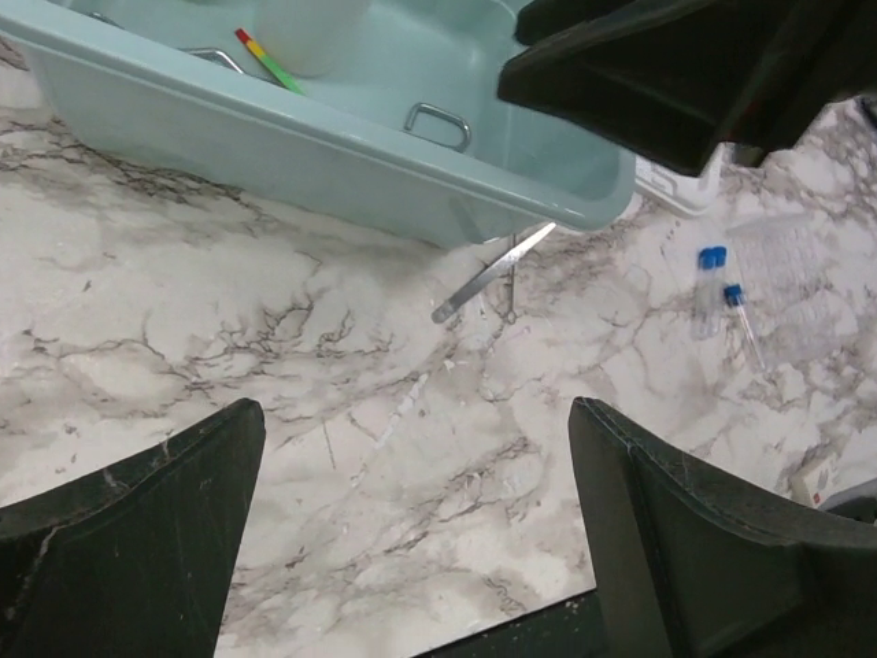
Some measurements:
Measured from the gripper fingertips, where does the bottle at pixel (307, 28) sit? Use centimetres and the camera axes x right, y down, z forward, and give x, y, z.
[-7.3, -19.6, 18.9]
